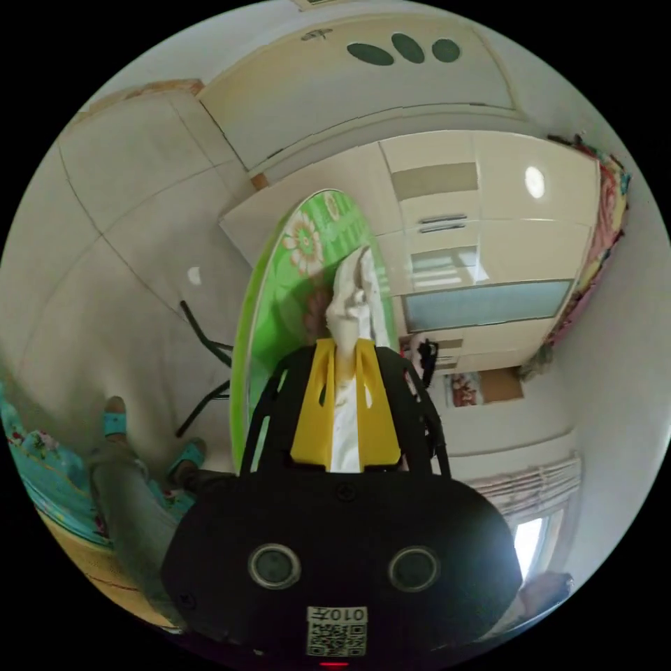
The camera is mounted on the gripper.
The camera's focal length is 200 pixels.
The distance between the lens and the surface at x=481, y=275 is 111.3 cm.
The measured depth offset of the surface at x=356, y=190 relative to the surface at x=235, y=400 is 68.9 cm.
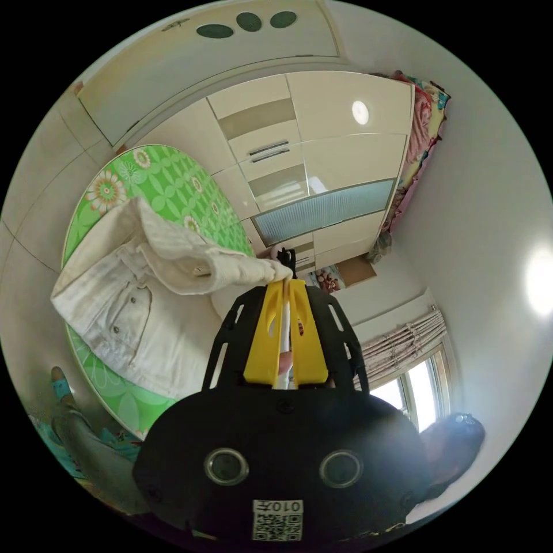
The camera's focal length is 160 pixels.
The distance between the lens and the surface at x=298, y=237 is 183.3 cm.
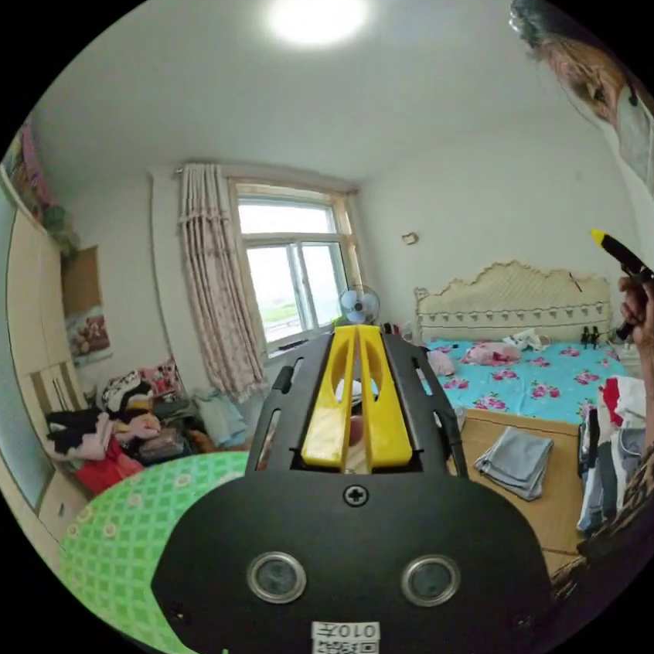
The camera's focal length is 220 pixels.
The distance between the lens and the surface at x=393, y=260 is 348.6 cm.
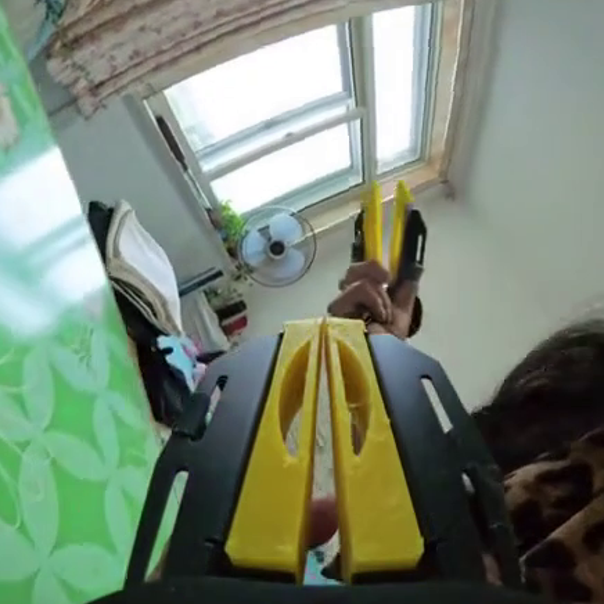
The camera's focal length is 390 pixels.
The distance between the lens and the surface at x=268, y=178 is 350.4 cm.
